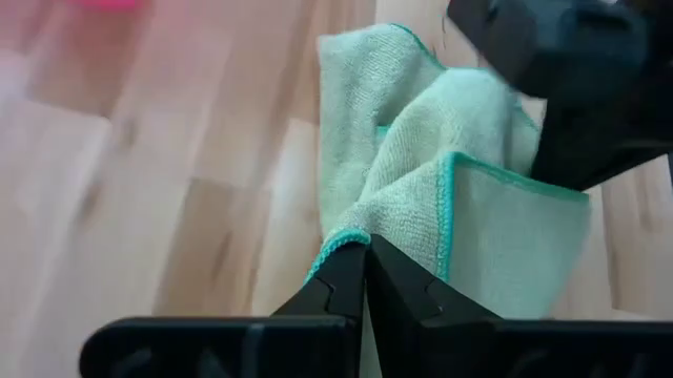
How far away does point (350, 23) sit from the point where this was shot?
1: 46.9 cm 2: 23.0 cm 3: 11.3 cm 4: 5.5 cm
2: 23.0 cm
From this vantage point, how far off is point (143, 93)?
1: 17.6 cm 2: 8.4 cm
1: 17.6 cm
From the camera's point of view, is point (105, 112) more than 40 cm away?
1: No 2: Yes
1: No
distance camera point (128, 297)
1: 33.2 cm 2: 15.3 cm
2: 15.3 cm
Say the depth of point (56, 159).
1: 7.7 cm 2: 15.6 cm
2: 15.6 cm
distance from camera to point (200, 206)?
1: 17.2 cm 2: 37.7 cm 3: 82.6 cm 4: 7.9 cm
1: 17.2 cm
